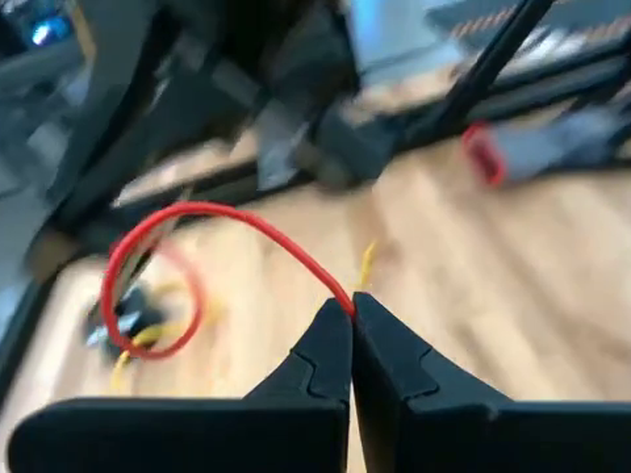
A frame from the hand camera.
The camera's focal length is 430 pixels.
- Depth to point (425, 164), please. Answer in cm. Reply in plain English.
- The estimated depth of point (425, 164) from the camera is 46.6 centimeters.
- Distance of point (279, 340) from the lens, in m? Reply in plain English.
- In camera coordinates, point (279, 340) has a depth of 0.357 meters.
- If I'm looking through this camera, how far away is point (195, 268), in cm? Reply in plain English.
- Seen from the camera, point (195, 268) lies at a depth of 45.1 centimeters.
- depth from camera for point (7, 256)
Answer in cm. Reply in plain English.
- From the lens, point (7, 256) is about 201.5 centimeters away.
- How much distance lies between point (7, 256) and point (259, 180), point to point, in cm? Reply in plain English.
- As the crow flies, point (7, 256) to point (259, 180) is 207.8 centimeters.
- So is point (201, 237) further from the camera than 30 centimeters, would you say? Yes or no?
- Yes
